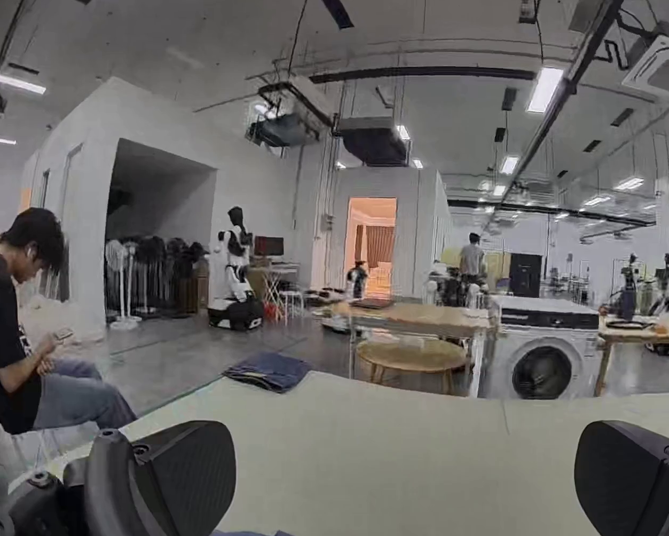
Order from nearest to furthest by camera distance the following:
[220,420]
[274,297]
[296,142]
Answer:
[220,420]
[274,297]
[296,142]

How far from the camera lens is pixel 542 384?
1.345 metres

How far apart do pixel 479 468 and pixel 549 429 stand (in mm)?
327

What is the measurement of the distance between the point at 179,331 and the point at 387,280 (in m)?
4.516

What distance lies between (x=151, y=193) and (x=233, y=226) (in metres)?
3.272

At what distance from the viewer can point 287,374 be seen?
108.7 centimetres

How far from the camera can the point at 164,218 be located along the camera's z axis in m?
5.538

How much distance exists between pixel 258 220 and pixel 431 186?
375.3 cm

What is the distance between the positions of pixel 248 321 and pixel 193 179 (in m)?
3.064

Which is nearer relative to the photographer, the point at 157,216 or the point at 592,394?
the point at 592,394

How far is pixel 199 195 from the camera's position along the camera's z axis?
201.74 inches

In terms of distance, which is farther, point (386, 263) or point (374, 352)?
point (386, 263)

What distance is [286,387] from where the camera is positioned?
1002mm

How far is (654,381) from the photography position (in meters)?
1.887

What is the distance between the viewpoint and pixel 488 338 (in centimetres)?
152.4

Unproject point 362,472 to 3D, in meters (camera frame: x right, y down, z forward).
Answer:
(0.043, 0.473, 0.606)

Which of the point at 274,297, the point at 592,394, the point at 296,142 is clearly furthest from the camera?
the point at 296,142

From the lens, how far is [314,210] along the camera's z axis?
651.6 centimetres

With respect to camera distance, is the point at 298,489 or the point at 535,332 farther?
the point at 535,332

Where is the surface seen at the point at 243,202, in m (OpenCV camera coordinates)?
(-1.767, -1.221, 5.636)

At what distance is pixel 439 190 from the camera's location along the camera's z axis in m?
6.576

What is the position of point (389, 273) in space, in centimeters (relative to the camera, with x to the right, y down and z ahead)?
(122.1, 13.1, 671.7)

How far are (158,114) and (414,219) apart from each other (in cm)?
532.1
